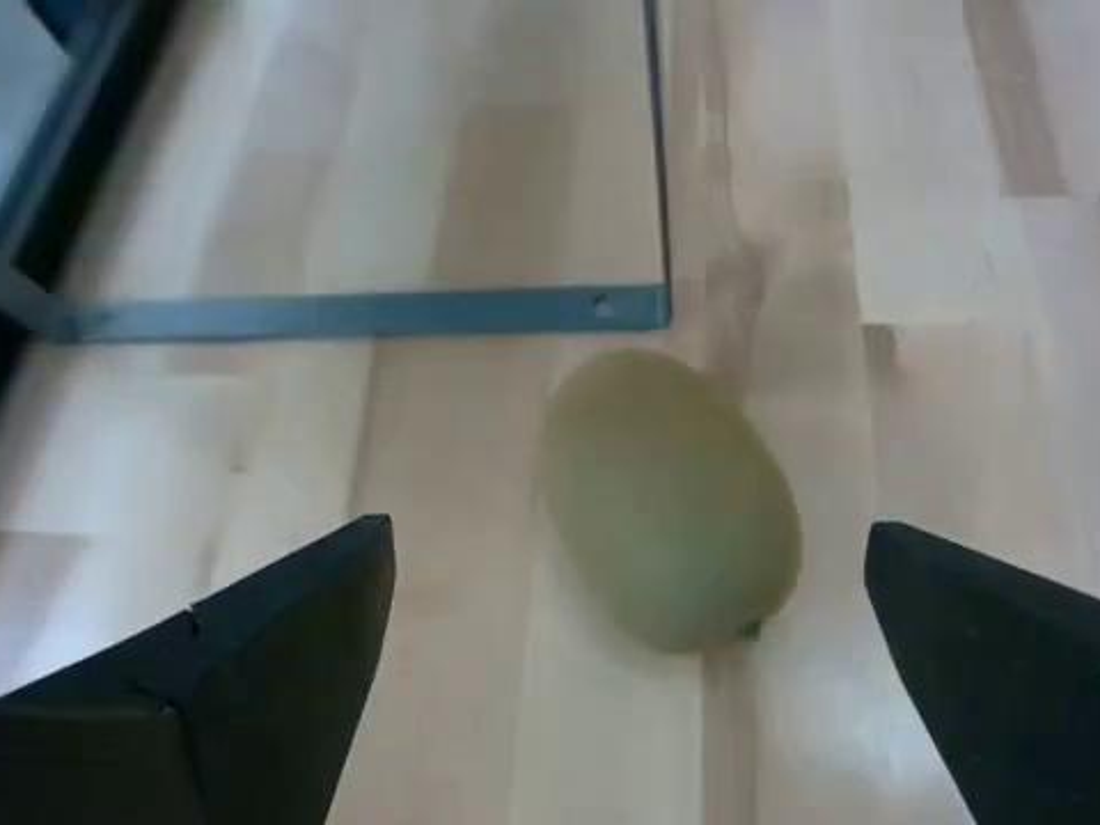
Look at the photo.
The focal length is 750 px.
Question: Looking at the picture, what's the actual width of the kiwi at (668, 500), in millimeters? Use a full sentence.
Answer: The span of the kiwi at (668, 500) from edge to edge is 49 mm.

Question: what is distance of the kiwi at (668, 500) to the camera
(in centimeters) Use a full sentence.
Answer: From where the picture was taken, the kiwi at (668, 500) is about 15.6 cm away.

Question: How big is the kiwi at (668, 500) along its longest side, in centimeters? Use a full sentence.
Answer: In the real world, the longest dimension of the kiwi at (668, 500) is about 7.1 cm.

